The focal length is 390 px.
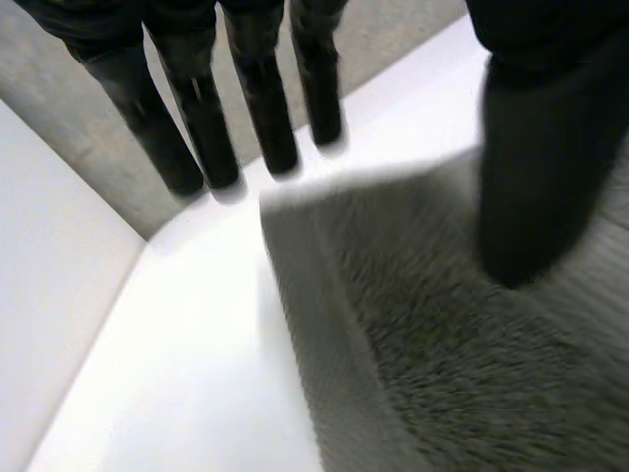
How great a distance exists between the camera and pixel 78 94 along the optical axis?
0.475 meters

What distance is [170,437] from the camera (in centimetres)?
18.8

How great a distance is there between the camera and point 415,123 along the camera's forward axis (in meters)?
0.314

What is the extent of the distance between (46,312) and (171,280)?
0.364 ft

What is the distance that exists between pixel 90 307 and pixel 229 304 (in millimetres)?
218

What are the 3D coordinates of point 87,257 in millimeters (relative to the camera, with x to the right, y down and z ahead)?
(-255, 20, 429)

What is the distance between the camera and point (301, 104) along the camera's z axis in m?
0.517

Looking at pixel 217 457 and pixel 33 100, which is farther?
pixel 33 100

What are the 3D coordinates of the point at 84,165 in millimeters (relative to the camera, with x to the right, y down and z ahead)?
(-308, -98, 510)

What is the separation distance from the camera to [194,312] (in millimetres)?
279

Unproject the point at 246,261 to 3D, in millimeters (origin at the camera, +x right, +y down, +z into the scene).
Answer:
(-52, 16, 292)

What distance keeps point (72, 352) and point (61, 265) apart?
0.098m

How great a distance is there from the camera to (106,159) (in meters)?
0.512

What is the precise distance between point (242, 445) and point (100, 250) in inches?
14.99

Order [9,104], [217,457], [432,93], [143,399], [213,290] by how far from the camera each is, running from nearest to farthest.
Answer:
[217,457]
[143,399]
[213,290]
[432,93]
[9,104]

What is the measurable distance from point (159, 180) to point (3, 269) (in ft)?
0.781

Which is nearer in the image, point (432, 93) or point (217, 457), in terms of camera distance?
point (217, 457)

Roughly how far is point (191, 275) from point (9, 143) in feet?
0.932

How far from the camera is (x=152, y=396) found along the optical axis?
0.744ft

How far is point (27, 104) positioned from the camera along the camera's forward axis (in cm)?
46.9

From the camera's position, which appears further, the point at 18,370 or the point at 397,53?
the point at 397,53

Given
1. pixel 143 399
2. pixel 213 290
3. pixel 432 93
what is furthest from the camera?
pixel 432 93

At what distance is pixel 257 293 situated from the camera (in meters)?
0.244
